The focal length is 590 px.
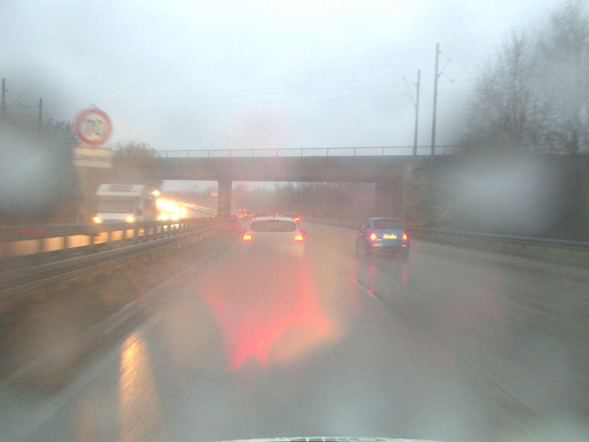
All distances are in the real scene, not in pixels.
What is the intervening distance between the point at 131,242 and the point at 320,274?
467 cm

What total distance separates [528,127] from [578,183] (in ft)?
13.6

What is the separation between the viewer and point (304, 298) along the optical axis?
14436 millimetres

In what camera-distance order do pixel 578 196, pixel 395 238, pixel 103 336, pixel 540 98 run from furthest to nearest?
1. pixel 540 98
2. pixel 578 196
3. pixel 395 238
4. pixel 103 336

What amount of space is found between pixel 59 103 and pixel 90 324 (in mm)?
5701

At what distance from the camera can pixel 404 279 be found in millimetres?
21246

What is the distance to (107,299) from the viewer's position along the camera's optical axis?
32.3 ft

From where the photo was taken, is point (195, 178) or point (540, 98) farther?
point (540, 98)

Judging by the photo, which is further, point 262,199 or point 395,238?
point 395,238

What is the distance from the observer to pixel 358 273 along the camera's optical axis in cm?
2142

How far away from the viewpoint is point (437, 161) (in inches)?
1848

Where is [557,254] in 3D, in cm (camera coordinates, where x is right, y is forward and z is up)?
(1009, 2260, -123)

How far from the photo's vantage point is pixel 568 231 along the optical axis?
27.7m

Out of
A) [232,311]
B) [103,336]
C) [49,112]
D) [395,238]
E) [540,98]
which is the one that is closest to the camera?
[103,336]

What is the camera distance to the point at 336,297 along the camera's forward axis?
47.2 ft

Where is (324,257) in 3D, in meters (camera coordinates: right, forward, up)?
(0.74, 14.50, -0.84)

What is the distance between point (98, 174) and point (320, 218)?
17.3 feet

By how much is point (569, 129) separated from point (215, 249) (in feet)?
65.4

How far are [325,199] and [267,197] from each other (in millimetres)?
1440

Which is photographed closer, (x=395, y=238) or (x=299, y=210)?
(x=299, y=210)

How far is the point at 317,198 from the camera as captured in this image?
14.7 metres

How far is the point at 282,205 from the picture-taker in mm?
14609

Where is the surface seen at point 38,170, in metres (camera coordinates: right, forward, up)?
(-5.01, 11.73, 0.95)
